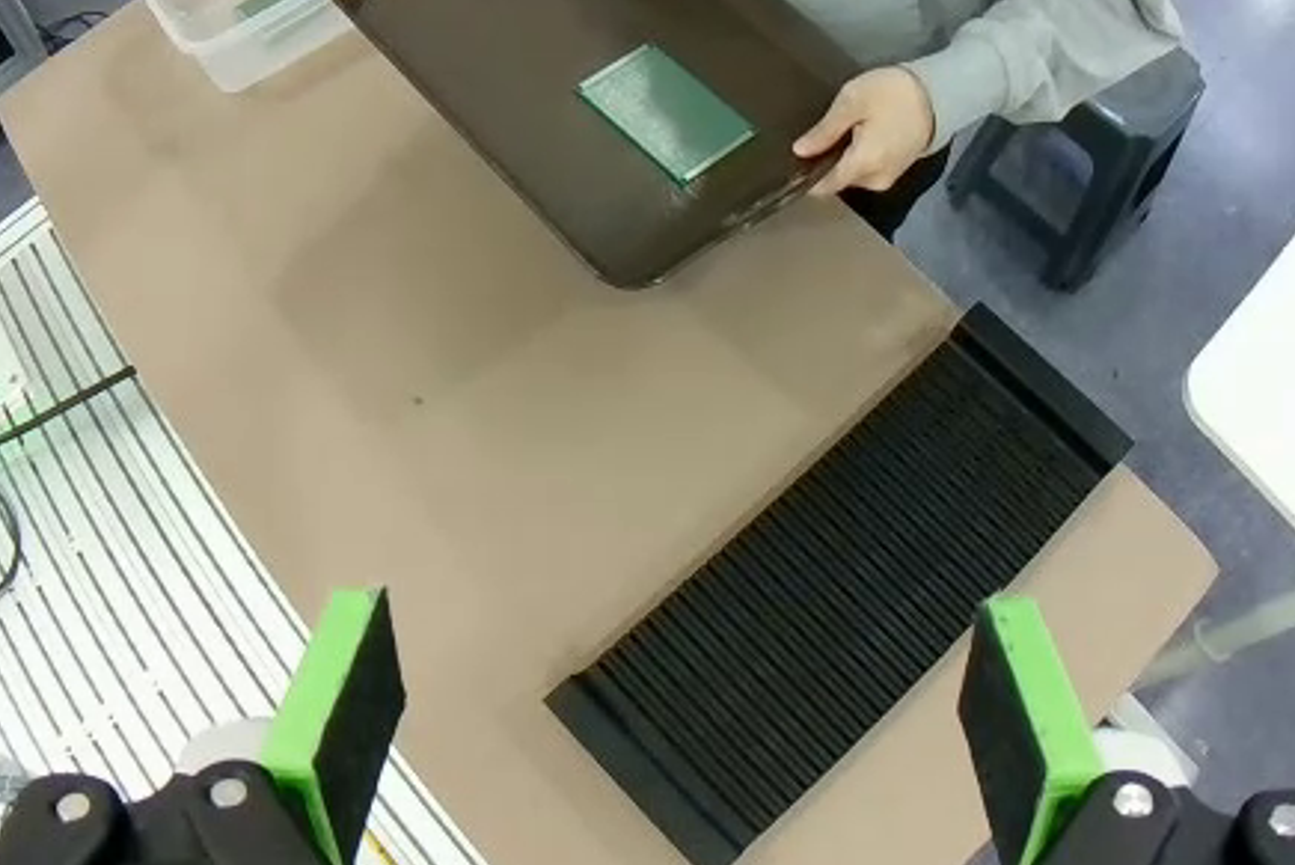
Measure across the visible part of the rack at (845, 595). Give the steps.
True span ≈ 17.5 cm
Opposite edges: (771, 505), (926, 669)
Span in the image = √((926 − 771)² + (669 − 505)²) = 226 px
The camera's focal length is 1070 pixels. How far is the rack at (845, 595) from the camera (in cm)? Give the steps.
Depth = focal length × true span ÷ span in the image = 1070 × 17.5 ÷ 226 = 82.9 cm
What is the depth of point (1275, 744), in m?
1.517
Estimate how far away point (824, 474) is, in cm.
82.8
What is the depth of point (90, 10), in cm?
219.4
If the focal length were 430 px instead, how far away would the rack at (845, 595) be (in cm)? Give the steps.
Depth = focal length × true span ÷ span in the image = 430 × 17.5 ÷ 226 = 33.3 cm
